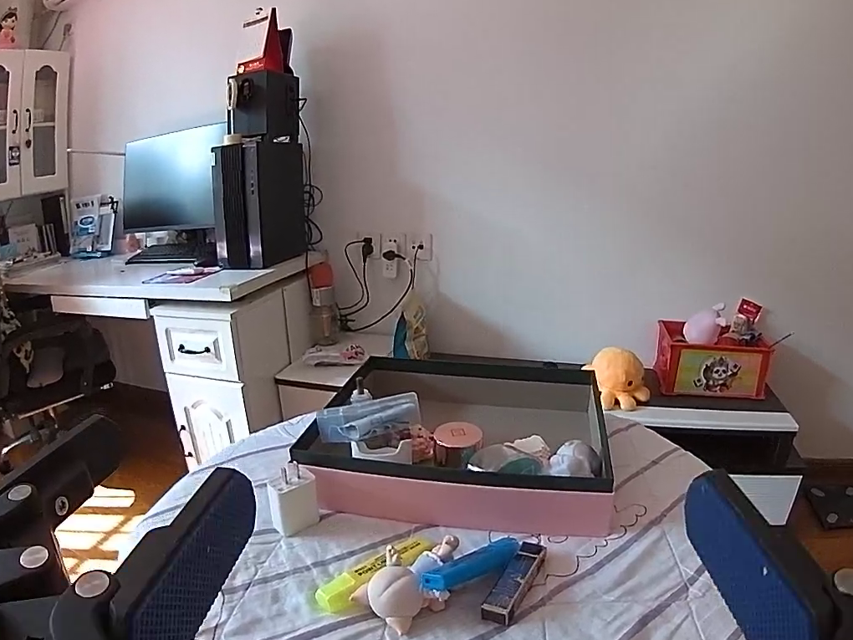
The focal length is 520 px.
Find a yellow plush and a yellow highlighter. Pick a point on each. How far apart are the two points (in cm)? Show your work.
Yellow plush: at (617, 369), depth ≈ 131.7 cm
Yellow highlighter: at (334, 596), depth ≈ 31.7 cm
Offset in the image plane ≈ 49.7 cm
Depth offset = 131.7 - 31.7 = 100.0 cm
Total distance = sqrt(offset in the image plane^2 + depth offset^2) = sqrt(49.7^2 + 100.0^2) = 111.7 cm
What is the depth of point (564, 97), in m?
1.42
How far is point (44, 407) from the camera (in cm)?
138.8
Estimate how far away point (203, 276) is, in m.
1.35
